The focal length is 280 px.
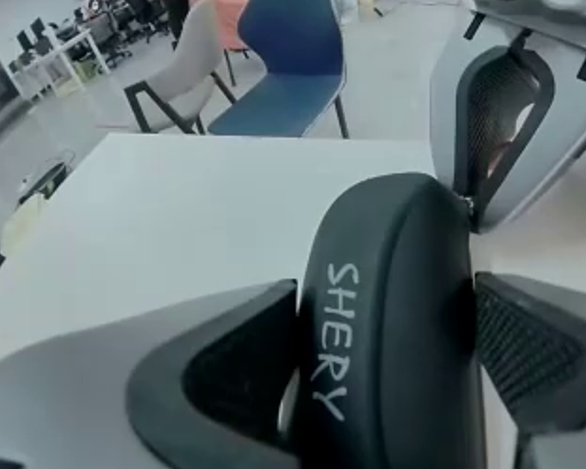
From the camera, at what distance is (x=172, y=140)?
0.31m

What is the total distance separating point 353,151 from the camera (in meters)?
0.21

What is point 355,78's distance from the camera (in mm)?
1719

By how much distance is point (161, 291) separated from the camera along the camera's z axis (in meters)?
0.21

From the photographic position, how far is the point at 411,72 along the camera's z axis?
61.65 inches

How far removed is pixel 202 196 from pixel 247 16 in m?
1.02

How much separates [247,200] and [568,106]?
210mm

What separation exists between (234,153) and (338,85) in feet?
2.58

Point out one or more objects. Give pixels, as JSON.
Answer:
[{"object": "black hard-shell glasses case", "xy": [404, 243]}]

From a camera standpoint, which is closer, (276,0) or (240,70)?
(276,0)

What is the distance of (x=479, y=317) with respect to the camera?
91 millimetres

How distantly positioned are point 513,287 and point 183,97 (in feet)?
4.20

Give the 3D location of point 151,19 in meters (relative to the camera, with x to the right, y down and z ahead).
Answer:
(-2.823, -3.516, 4.180)

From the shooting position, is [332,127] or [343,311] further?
[332,127]

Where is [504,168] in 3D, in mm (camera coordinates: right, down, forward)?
(95, -25, 105)

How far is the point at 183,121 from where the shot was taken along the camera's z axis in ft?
3.60

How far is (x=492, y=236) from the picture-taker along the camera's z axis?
141mm

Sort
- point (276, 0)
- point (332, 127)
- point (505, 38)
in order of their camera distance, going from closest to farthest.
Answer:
1. point (505, 38)
2. point (276, 0)
3. point (332, 127)
